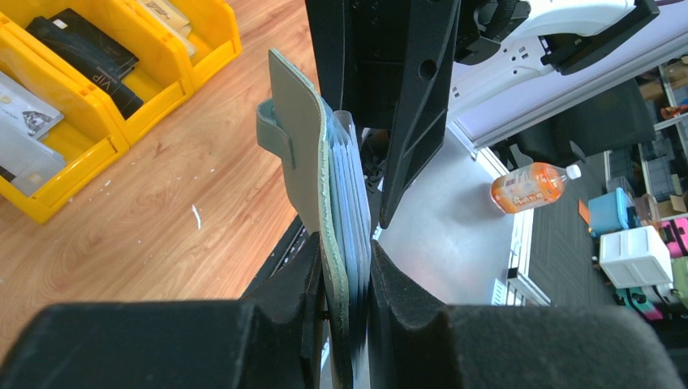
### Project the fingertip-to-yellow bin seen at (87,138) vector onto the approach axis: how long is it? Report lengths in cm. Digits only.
22.6

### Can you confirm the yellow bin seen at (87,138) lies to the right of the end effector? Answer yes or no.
No

